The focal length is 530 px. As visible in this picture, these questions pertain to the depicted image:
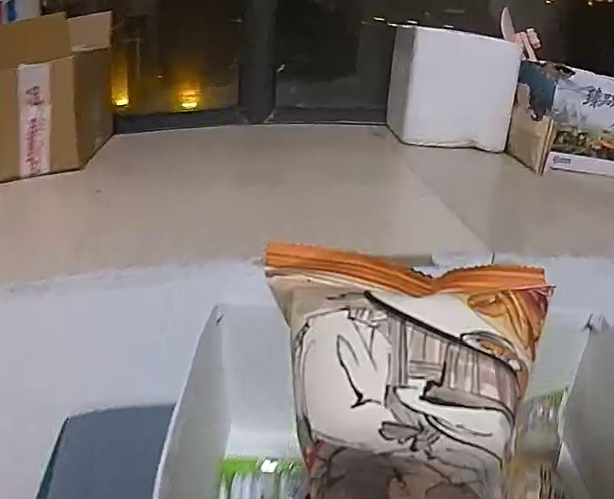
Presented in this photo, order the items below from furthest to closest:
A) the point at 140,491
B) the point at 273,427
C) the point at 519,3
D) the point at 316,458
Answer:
the point at 519,3
the point at 273,427
the point at 140,491
the point at 316,458

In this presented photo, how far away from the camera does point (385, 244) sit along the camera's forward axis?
1.418 feet

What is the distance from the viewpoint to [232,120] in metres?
0.886

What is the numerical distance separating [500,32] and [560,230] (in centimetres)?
54.6

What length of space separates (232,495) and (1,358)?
0.236m

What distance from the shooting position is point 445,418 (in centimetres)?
9.2

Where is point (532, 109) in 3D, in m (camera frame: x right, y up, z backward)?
(0.313, 0.218, -0.707)

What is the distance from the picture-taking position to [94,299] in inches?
15.33

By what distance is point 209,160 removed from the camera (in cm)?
66.6

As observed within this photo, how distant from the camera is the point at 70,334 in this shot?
396 millimetres

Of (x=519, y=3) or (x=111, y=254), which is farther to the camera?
(x=519, y=3)

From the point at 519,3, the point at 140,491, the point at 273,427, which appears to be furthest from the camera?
the point at 519,3

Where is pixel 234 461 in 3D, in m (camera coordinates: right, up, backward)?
(-0.056, -0.149, -0.359)

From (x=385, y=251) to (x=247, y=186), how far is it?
0.671ft

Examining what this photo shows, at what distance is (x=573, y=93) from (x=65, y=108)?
67.7cm

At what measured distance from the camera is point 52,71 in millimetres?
597

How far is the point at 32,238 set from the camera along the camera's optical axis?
45.9 centimetres

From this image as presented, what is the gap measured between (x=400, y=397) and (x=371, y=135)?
2.473 feet

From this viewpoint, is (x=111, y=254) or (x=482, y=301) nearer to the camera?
(x=482, y=301)

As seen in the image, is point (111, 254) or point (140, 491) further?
point (111, 254)

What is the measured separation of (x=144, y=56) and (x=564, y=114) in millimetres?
666

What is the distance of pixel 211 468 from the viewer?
12.52 inches

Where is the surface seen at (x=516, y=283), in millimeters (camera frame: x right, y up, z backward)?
(52, -7, -124)
